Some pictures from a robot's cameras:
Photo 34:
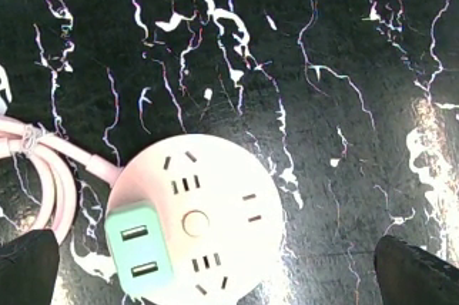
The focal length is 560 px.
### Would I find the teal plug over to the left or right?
Left

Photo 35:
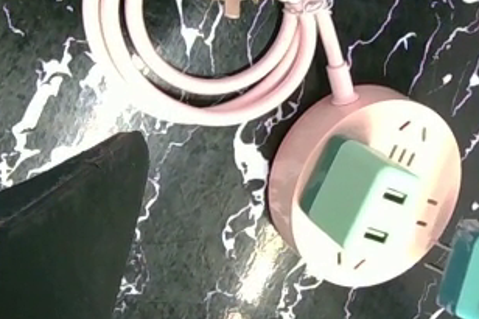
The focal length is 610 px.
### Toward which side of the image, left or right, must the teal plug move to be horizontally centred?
Left

